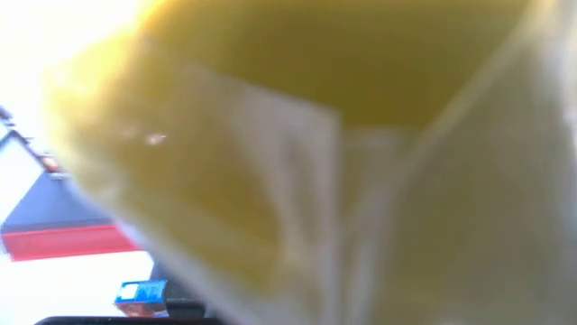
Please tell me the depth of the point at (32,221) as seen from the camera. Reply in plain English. Maybe 0.373 m.
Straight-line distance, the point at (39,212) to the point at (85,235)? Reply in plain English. Best guess: 0.077 m.
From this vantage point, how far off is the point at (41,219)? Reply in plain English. 0.375 m.
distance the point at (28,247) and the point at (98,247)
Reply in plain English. approx 0.084 m
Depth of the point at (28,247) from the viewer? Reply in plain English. About 0.370 m.
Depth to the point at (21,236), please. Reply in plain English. 0.362 m, roughly.
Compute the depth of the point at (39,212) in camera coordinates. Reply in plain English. Maybe 0.383 m.
